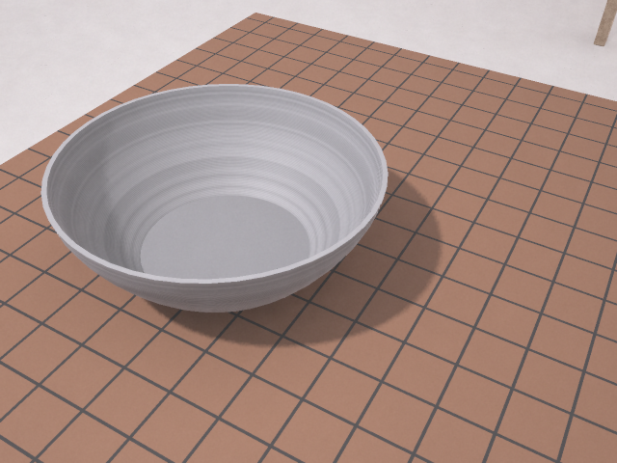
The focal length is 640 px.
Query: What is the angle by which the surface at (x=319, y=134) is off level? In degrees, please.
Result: 63 deg
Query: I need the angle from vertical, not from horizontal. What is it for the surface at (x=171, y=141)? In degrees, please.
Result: 34 deg
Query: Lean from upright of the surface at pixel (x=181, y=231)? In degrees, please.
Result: 90 deg
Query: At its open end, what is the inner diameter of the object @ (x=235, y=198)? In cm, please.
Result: 14.4 cm
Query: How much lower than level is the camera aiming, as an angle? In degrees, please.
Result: 40 deg
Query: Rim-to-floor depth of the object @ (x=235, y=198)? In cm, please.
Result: 4.9 cm
